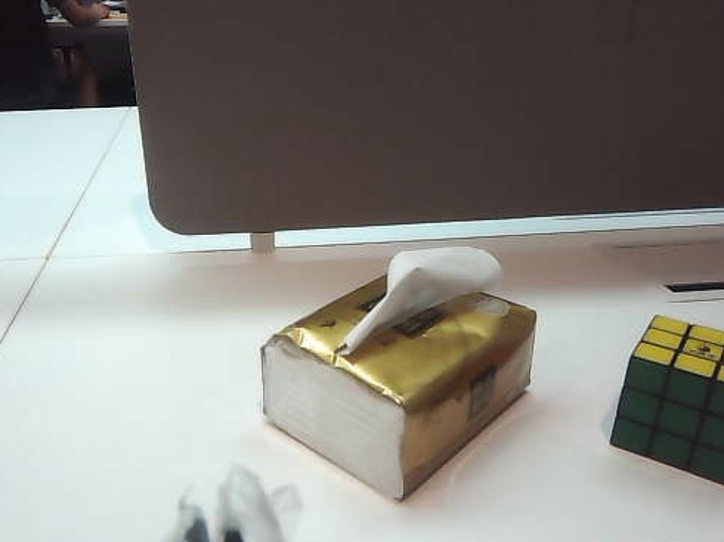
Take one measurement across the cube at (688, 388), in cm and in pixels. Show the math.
True size: about 7.8 cm
Edge pixels: (669, 465), (704, 326)
Size in the image = sqrt((704 - 669)^2 + (465 - 326)^2) = 143 px
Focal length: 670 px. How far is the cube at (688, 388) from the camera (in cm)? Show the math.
Depth = focal length * true size / size in the image = 670 * 7.8 / 143 = 36.5 cm
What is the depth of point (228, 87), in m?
0.558
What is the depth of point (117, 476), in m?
0.358
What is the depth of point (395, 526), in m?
0.321
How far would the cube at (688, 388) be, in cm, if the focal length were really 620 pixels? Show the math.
Depth = focal length * true size / size in the image = 620 * 7.8 / 143 = 33.8 cm
